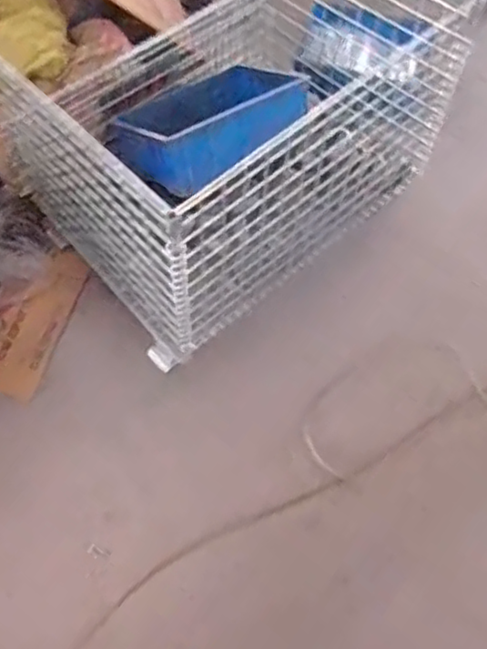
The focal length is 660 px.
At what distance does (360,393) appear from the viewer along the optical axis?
154.2cm

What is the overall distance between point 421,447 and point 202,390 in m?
0.511

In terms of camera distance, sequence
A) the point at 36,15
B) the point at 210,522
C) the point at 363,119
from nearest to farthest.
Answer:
the point at 363,119, the point at 210,522, the point at 36,15

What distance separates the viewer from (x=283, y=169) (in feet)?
3.861

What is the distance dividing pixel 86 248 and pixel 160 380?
0.382m

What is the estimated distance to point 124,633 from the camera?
4.393 feet

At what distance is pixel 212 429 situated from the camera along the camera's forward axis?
1.494 m

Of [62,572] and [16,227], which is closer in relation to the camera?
[62,572]

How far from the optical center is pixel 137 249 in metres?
1.271

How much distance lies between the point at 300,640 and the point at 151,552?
0.344 meters

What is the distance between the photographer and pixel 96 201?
1251 mm

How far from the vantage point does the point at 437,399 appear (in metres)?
1.615

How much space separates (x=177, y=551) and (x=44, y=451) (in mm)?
382

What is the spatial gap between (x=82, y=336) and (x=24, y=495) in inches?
15.30

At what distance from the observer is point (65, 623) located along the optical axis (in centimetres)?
134.6

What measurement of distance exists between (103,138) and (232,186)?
0.725m

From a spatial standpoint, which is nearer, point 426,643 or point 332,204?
point 426,643

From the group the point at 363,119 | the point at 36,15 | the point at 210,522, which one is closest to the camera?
the point at 363,119

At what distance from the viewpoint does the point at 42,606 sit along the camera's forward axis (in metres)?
1.363

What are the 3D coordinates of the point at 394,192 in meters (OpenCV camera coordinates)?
(0.388, -0.341, 1.688)

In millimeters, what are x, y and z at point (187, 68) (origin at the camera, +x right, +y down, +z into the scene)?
(-149, -690, 1712)

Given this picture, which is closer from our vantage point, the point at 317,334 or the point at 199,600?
the point at 199,600

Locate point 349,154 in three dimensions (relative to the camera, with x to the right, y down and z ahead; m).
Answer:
(0.219, -0.355, 1.352)
